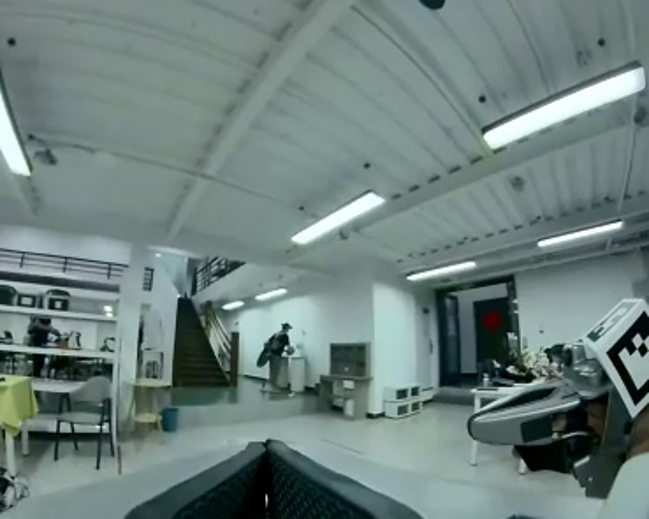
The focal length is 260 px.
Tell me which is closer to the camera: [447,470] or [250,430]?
[447,470]

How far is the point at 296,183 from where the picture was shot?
9.189 feet

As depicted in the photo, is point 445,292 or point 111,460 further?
point 445,292

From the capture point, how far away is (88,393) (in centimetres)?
164.1

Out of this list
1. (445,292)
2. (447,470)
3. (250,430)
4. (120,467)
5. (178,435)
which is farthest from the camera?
(445,292)

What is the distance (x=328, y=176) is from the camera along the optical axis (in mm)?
2734

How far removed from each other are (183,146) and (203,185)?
1.344ft

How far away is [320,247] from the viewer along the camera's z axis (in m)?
3.882

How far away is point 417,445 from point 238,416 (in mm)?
2445

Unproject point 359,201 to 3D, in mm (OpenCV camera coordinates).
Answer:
(315, -514, 2439)

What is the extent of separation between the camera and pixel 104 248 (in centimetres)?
511.9

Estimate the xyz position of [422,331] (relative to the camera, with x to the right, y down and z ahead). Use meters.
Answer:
(2.093, 1.437, 5.476)

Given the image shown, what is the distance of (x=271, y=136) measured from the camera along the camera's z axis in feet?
7.060

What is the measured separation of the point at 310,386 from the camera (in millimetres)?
4813

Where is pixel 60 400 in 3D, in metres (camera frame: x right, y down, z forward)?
(-2.284, 1.175, 1.390)

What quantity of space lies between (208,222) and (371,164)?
7.036 feet

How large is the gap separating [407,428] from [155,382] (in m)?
3.466

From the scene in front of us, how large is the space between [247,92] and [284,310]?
4729 millimetres

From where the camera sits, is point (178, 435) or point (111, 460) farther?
point (178, 435)

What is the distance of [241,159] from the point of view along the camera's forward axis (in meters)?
2.347

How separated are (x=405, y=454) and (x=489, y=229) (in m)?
3.233

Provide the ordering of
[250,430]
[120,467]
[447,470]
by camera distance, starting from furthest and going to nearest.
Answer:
[250,430] → [447,470] → [120,467]

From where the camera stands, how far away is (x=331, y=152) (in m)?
2.407
